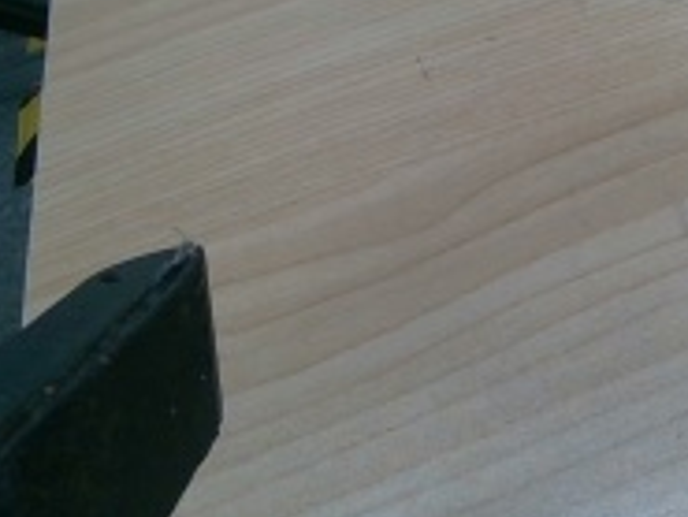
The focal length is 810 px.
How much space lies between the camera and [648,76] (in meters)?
0.18

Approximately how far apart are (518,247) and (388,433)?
0.152 ft

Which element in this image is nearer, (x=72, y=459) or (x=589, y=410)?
(x=72, y=459)

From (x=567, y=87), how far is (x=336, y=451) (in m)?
0.10

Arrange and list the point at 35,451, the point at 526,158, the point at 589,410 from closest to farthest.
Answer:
the point at 35,451 < the point at 589,410 < the point at 526,158

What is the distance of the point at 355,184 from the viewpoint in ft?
0.63

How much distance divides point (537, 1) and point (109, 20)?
0.429 feet

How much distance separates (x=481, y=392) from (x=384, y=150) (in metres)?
0.07

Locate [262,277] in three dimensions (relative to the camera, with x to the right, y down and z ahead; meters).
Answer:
(-0.017, 0.004, 0.187)

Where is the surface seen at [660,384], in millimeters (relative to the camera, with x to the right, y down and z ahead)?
(58, 23, 141)

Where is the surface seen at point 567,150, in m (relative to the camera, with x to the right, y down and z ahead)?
(0.050, -0.024, 0.175)

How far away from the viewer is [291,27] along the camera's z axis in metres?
0.23

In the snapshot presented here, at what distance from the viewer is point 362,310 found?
173mm

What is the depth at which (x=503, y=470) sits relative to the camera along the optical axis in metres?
0.14

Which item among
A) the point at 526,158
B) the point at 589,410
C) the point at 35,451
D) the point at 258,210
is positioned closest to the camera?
the point at 35,451

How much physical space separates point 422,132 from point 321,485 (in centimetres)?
8.4

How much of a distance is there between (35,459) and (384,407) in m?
0.10

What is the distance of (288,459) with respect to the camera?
0.530ft

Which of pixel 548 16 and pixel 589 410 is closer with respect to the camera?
pixel 589 410

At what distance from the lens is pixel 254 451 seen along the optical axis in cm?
16.5

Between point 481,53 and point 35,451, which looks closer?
point 35,451

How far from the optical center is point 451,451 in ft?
0.49

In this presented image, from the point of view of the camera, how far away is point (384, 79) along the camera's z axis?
206 millimetres
